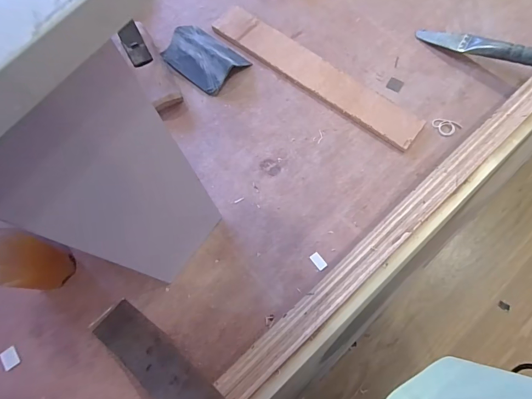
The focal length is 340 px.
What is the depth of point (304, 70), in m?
0.54
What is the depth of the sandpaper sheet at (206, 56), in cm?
54.0
